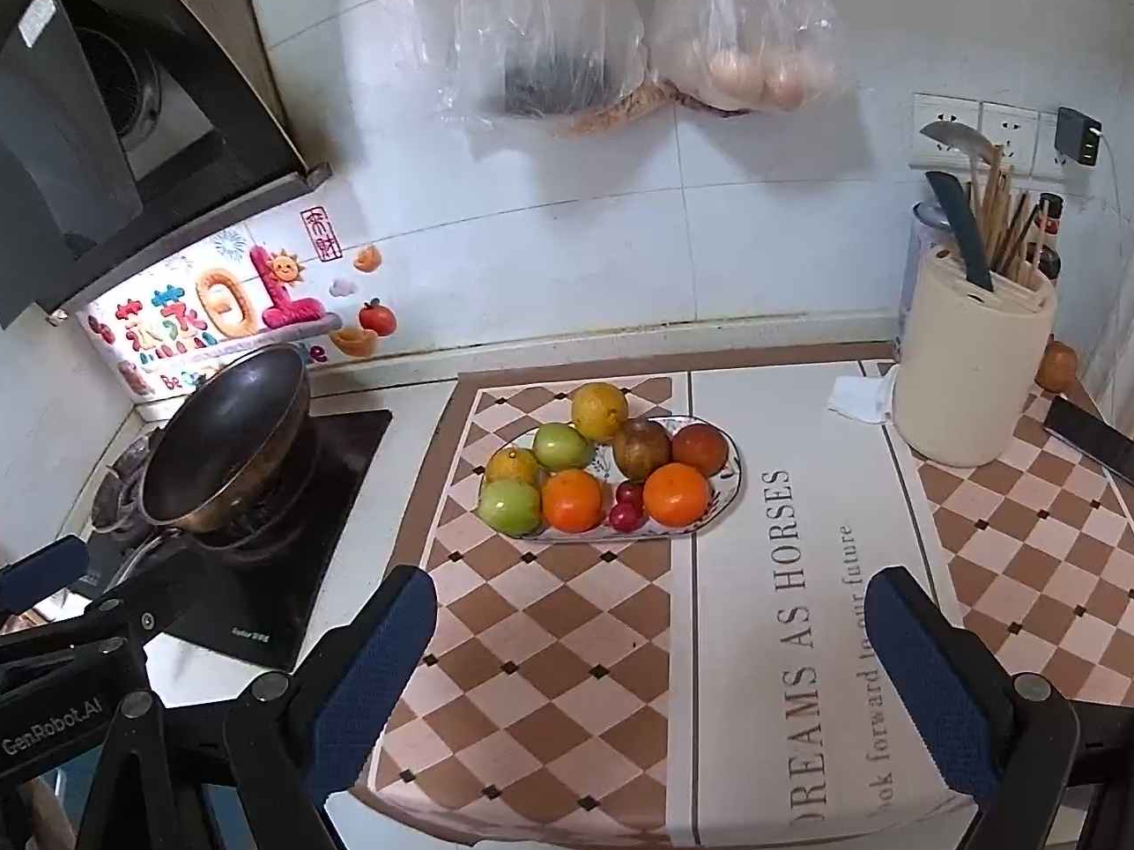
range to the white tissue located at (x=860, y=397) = 62 centimeters.
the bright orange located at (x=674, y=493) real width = 6 centimeters.
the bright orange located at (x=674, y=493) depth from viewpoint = 50 centimeters.
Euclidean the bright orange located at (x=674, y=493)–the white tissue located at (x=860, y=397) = 28 centimeters.
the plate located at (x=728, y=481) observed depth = 55 centimeters.
